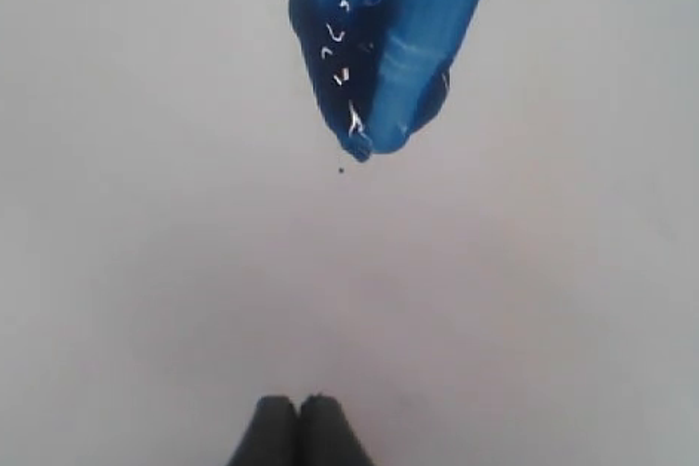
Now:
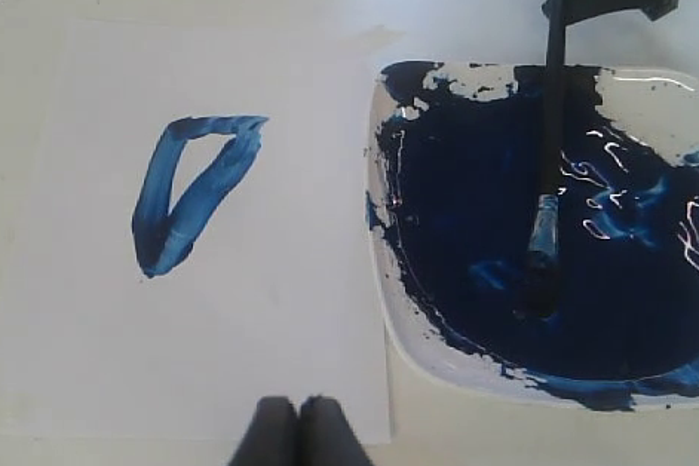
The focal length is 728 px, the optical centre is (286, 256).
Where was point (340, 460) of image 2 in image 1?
on the gripper
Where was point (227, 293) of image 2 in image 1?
[557, 206]
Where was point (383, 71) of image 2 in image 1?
out of view
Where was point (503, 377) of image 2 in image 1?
out of view
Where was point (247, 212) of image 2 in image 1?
[556, 4]
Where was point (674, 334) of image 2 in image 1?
out of view
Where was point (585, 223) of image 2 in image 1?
out of view
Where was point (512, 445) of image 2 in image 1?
out of view
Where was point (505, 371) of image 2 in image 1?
out of view
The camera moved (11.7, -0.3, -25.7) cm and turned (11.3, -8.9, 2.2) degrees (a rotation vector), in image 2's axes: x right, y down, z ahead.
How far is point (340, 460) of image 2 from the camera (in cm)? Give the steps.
Match in image 1: it moves with the camera, so can't triangulate
Estimated depth: about 9.3 cm
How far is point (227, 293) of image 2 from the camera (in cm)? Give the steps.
Match in image 1: (557, 206)
Lens distortion: small
Without the rotation = (557, 206) rotated by (-11.3, 8.9, -2.2) degrees = (697, 339)
Shift in x = 697 - 227 = 470 px
Pixels from centre = 697 - 286 = 411 px
Depth = (focal length * move right - pixels from centre * move ahead) / shift = (728 * 11.7 - 411 * (-25.7)) / 470 = (8517.6 - (-10562.7)) / 470 = 19080.3 / 470 = 40.6 cm
